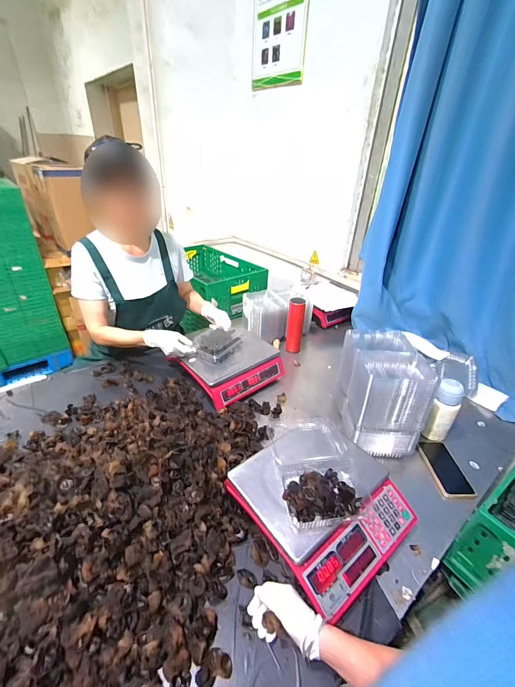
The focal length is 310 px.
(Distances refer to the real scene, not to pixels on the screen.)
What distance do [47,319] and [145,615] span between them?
2.338m

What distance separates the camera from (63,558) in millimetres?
548

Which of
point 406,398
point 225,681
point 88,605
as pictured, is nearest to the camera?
point 225,681

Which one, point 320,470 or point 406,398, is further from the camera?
point 406,398

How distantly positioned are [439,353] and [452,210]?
0.574 metres

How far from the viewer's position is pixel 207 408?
97.3 cm

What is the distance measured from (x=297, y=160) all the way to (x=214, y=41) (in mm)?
823

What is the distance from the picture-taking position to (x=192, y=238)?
2.235 meters

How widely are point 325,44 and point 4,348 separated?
266.2 cm

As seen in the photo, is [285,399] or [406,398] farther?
[285,399]

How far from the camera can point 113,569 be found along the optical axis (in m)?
0.561

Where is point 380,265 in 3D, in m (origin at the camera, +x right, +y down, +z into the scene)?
(0.503, -0.318, 1.260)

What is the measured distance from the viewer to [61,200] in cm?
211.6

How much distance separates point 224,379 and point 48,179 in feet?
6.695

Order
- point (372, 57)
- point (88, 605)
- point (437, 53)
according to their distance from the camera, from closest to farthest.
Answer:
point (88, 605) → point (437, 53) → point (372, 57)

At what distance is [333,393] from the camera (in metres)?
1.029

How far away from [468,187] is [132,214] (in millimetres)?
1236

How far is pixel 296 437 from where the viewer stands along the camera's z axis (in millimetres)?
743

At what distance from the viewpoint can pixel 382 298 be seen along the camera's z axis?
4.473 ft

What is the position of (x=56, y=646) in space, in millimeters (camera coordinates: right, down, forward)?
(-313, 472, 478)

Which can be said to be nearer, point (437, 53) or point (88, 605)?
point (88, 605)

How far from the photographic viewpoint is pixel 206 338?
107.1 centimetres

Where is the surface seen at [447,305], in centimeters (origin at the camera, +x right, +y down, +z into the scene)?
(80.9, -16.0, 130.7)
